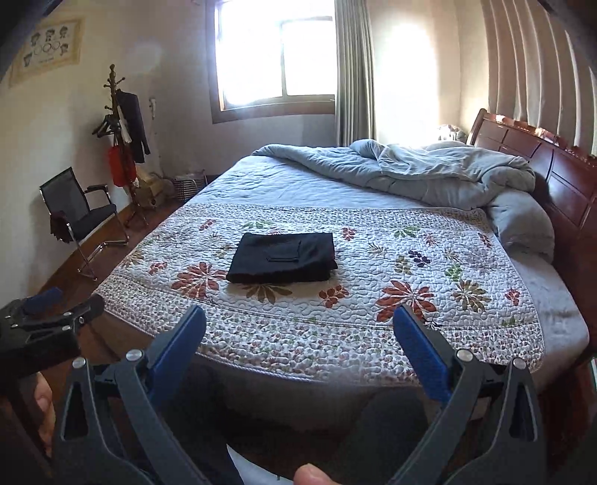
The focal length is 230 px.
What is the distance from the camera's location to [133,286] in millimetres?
630

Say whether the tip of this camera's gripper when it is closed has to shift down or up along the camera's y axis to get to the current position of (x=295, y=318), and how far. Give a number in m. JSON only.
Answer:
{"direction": "down", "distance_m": 0.147}

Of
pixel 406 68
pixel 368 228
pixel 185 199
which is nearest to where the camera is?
pixel 368 228

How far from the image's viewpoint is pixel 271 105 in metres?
2.103

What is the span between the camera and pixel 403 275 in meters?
0.636

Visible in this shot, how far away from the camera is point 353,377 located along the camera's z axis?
0.414 meters

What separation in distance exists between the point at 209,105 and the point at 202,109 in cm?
10.3

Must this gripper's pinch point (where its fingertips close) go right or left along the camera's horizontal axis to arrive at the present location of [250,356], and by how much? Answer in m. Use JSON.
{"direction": "left", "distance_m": 0.110}

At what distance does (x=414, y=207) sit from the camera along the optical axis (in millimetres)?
1000

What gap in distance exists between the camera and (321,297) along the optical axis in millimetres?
602

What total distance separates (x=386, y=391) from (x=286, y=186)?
1.174m

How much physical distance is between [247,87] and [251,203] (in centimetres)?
180.7

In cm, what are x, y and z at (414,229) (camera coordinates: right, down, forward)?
(46.3, -6.2, 83.7)

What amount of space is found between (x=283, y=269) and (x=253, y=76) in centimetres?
236.8

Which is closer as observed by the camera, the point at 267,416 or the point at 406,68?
the point at 267,416

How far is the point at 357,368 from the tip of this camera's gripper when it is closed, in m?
0.396

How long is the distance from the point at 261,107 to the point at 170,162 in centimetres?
138.6

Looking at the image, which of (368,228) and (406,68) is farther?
(406,68)

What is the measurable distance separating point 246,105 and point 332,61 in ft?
3.464

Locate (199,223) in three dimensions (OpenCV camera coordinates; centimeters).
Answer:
(-44.9, -9.7, 96.6)

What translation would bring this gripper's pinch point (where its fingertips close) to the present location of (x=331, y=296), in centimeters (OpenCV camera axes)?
(8.7, 10.2, 47.1)

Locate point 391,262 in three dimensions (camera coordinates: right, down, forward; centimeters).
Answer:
(29.4, 5.7, 68.8)

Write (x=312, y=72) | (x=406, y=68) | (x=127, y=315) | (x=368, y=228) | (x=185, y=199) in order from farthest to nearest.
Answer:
(x=185, y=199)
(x=312, y=72)
(x=406, y=68)
(x=368, y=228)
(x=127, y=315)

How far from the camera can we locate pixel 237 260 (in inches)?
27.31

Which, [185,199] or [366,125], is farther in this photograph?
[185,199]

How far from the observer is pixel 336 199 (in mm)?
1154

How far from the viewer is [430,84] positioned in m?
1.615
